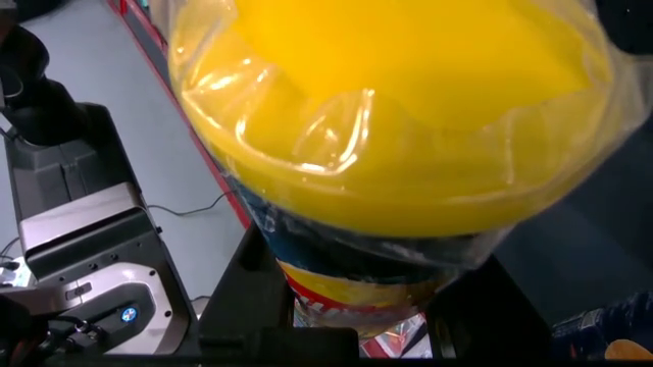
### Estimate the camera's range to the spot at pixel <566, 302>. Answer in cm.
25.0 cm.

### am i right that the spot at pixel <78, 260> is further from camera than the spot at pixel <196, 197>
Return a boolean.
False

### I need the actual distance from the spot at pixel <142, 111> to the spot at pixel <566, 302>, not the on-screen one. Answer in cm.
178.8 cm.

### Identify whichever of the spot at pixel <206, 176> and the spot at pixel <56, 271> lies farther from the camera.
The spot at pixel <206, 176>.

### what depth is the spot at pixel <142, 111> at
Answer in cm.
162.3 cm.

### What's the camera depth reading for the spot at pixel <28, 213>? Answer in cm.
45.2 cm.

